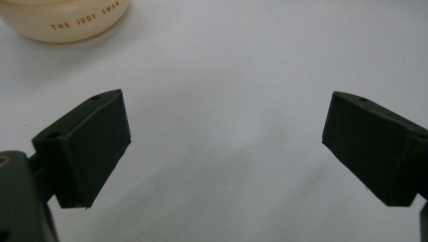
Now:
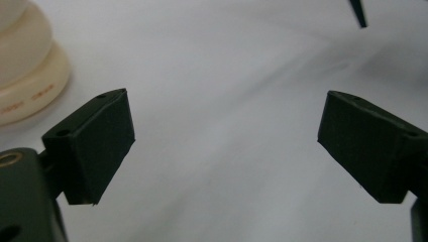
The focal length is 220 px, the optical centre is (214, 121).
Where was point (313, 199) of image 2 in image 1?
hidden
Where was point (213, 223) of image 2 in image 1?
[285, 130]
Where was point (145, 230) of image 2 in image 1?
[218, 133]
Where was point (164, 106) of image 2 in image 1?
[223, 29]
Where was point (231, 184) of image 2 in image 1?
[300, 98]
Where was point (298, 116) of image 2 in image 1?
[366, 41]
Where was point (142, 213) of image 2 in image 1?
[214, 118]
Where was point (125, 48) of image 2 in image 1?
out of view
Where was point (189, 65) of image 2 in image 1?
out of view
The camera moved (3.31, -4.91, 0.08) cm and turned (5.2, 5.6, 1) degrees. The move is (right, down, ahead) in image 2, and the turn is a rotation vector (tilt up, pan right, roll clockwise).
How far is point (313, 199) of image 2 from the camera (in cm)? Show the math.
In image 1: hidden, so can't triangulate
Estimated depth ≈ 16.0 cm
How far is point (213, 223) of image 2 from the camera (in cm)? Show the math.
In image 1: (285, 130)
Lens distortion: small
Corrected for the turn = (285, 130) rotated by (-5.2, -5.6, -1) degrees = (263, 149)
Disparity in y = 149 - 223 = -74 px
Pixels from centre = 149 - 121 = 28 px
Depth = (focal length * move down - pixels from centre * move ahead) / disparity = (220 * (-4.91) - 28 * 0.08) / (-74) = (-1080.2 - 2.24) / (-74) = -1082.44 / (-74) = 14.6 cm
